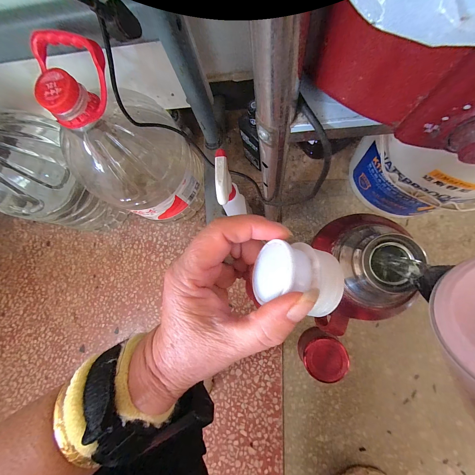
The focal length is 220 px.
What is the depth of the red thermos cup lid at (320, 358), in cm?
53.2
